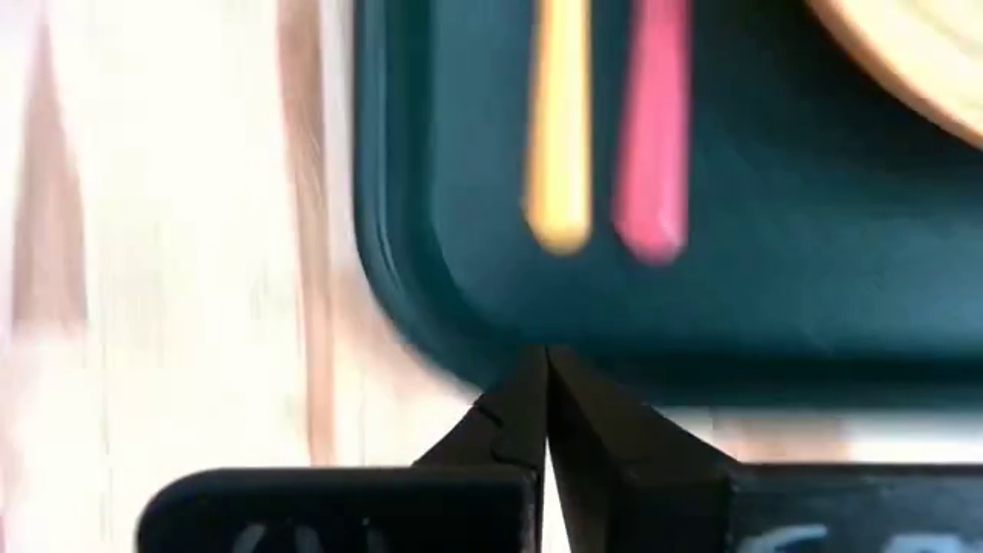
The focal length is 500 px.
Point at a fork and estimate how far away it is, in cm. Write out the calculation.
Position in the image: (655, 125)
Opposite edges: (621, 130), (687, 132)
Size in the image = √((687 − 621)² + (132 − 130)²) = 66 px
True size ≈ 2.0 cm
Distance = focal length × true size / size in the image = 500 × 2.0 / 66 = 15.2 cm
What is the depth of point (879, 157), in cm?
15.2
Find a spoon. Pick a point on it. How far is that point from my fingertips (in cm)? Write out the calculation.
Where the fingertips would meet: pixel (546, 363), depth ≈ 10.9 cm
Spoon: pixel (559, 125), depth ≈ 15.8 cm
Forward = object depth − fingertip depth = 15.8 − 10.9 = 4.9 cm
Right of the fingertips ≈ 0.9 cm
Down from the fingertips ≈ -6.7 cm
Distance = √(forward² + right² + down²) = √(4.9² + 0.9² + (-6.7)²) = 8.3 cm
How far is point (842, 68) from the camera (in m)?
0.152
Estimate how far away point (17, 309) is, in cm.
18.0
